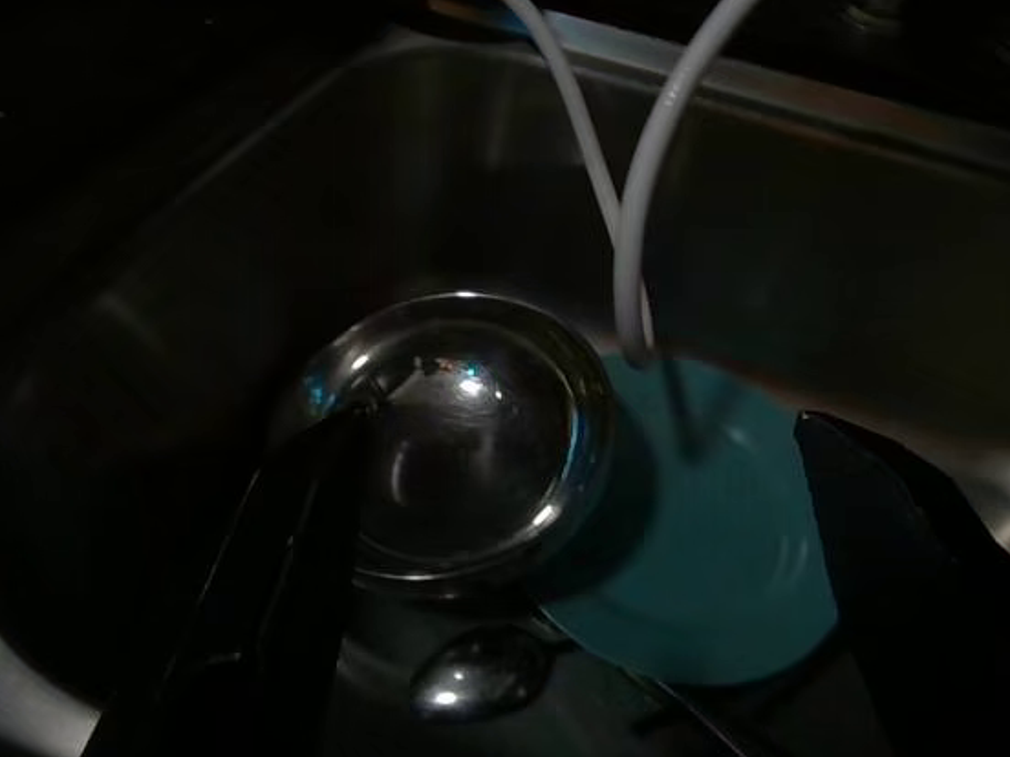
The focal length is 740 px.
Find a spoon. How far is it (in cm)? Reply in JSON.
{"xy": [482, 673], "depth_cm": 37.4}
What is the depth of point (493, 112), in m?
0.433
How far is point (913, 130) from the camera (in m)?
0.397
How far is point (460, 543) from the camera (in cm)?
36.1
